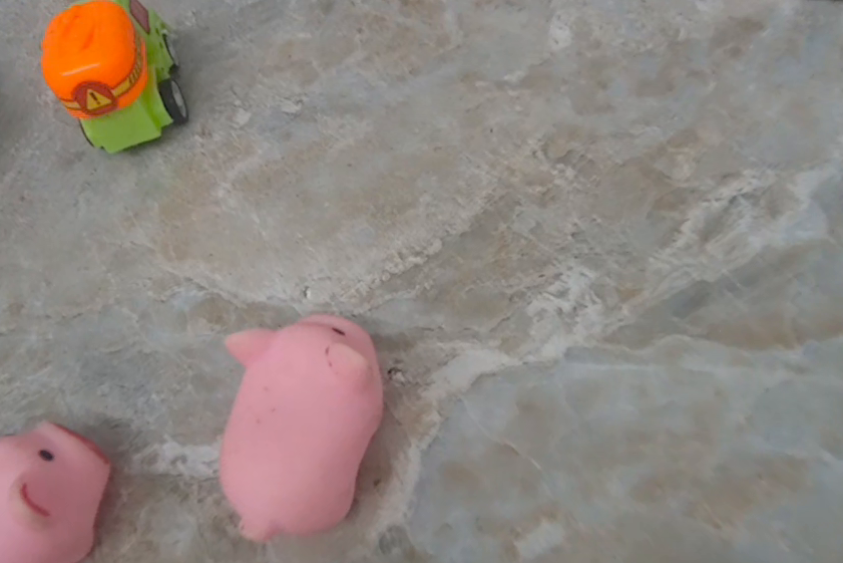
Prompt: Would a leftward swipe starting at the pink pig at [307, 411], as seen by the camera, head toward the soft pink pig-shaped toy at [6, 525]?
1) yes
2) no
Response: 1) yes

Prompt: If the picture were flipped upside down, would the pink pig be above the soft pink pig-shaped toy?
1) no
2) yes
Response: 1) no

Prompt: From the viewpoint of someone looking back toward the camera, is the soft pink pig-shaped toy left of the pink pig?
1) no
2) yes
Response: 1) no

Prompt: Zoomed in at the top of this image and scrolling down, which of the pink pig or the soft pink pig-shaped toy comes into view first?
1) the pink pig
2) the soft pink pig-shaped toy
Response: 1) the pink pig

